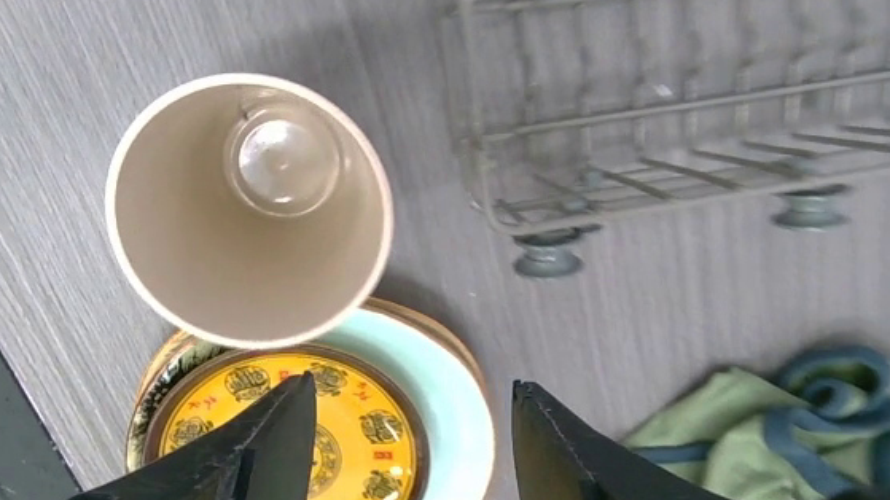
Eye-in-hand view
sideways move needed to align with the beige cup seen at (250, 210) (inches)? 3.3 left
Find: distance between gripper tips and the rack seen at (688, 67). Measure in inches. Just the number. 10.4
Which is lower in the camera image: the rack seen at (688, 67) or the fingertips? The fingertips
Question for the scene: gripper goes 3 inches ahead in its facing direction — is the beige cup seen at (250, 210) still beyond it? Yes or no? Yes
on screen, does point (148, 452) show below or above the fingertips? Below
